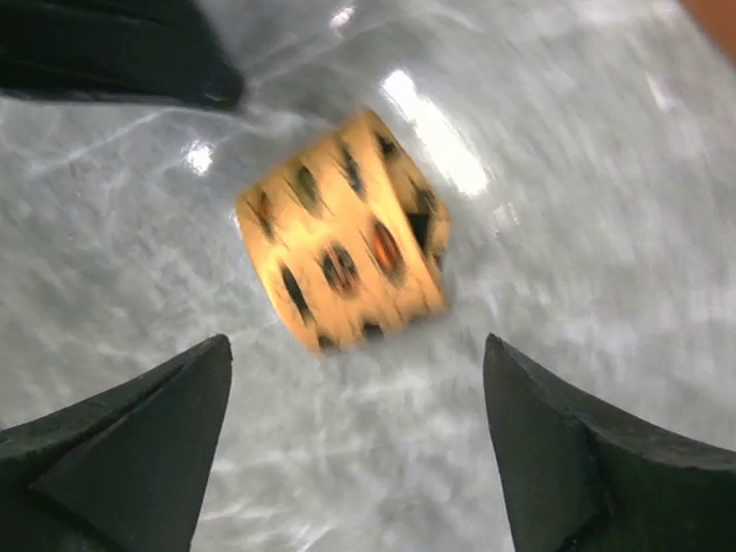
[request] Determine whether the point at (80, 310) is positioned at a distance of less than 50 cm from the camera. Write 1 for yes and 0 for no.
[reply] 1
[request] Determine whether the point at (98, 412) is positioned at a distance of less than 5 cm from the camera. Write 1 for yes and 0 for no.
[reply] 0
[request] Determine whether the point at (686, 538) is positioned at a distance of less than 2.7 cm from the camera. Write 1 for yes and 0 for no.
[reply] 0
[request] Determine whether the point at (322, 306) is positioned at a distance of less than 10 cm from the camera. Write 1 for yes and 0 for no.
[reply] 0
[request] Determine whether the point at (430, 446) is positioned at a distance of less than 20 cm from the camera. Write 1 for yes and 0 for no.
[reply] 0
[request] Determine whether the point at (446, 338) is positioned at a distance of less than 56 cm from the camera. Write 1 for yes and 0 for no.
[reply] 1
